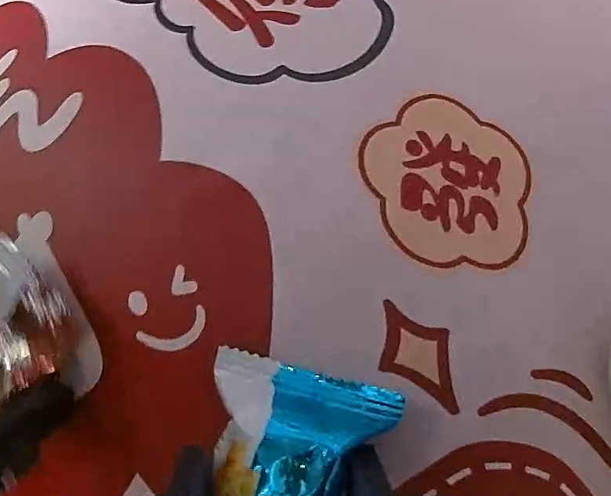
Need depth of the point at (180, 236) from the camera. 14.6 centimeters from the camera.
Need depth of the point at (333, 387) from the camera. 11.3 centimeters from the camera.
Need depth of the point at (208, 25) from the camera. 16.5 centimeters from the camera.
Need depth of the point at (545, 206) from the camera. 12.9 centimeters from the camera.
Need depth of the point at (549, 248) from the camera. 12.6 centimeters from the camera.
